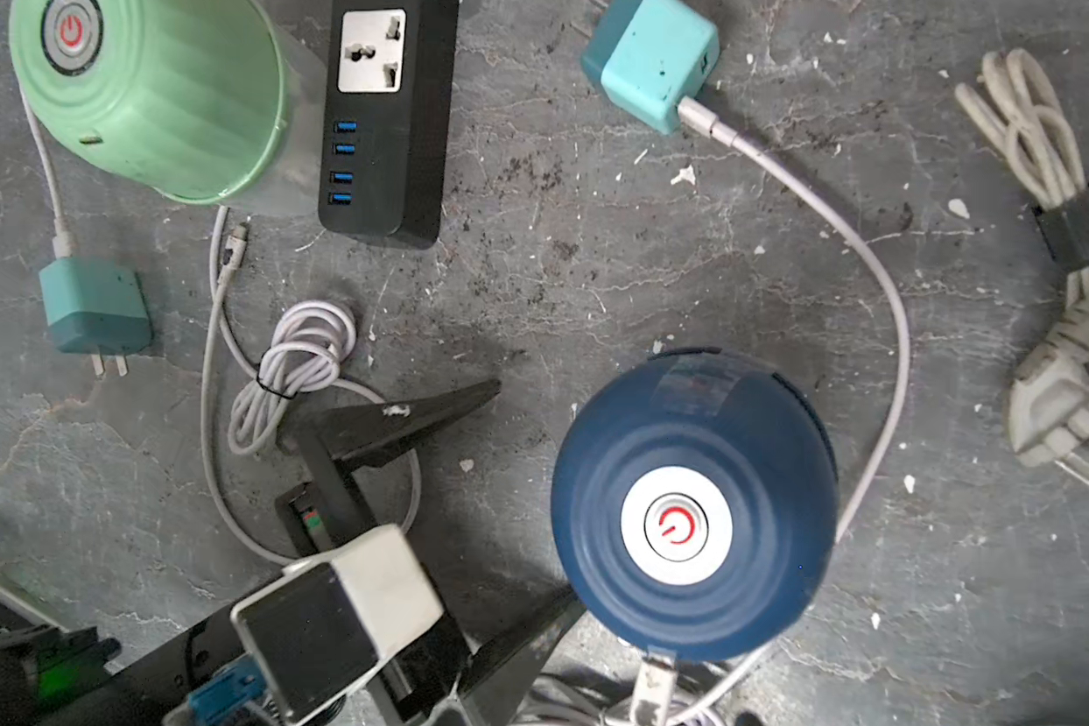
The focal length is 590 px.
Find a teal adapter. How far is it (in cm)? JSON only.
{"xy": [649, 56], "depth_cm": 24.0}
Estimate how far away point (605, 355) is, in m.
0.279
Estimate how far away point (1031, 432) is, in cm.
21.2
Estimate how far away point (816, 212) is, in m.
0.250
